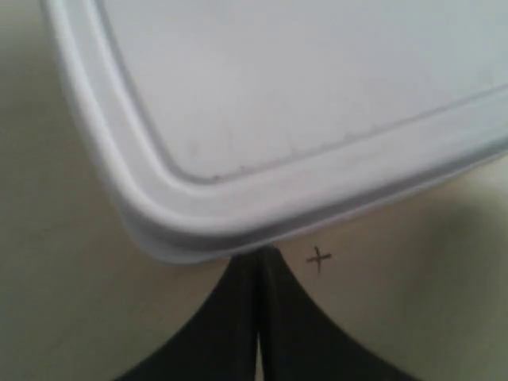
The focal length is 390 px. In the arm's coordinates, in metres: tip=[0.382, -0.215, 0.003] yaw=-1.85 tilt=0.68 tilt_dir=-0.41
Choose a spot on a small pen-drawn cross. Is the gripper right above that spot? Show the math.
Small pen-drawn cross: at (319, 257)
Going straight down, the gripper lands at: (249, 281)
Gap right in the image ≈ 0.027 m
Gap up in the image ≈ 0.009 m
Image right, in the arm's axes = (cos(yaw), sin(yaw)) = (cos(-1.85), sin(-1.85)) = (-0.276, -0.961)
Image up, in the arm's axes = (-sin(yaw), cos(yaw)) = (0.961, -0.276)
Move = gap right · image right + gap up · image up = 0.027 · (-0.276, -0.961) + 0.009 · (0.961, -0.276) = (0.001, -0.028) m
New position = tip + move = (0.382, -0.215) + (0.001, -0.028) = (0.383, -0.243) m
Length of the move = √(0.001² + (-0.028)²) = 0.028 m
Lined up (within 0.02 m)? 0.028 ≥ 0.02, so no
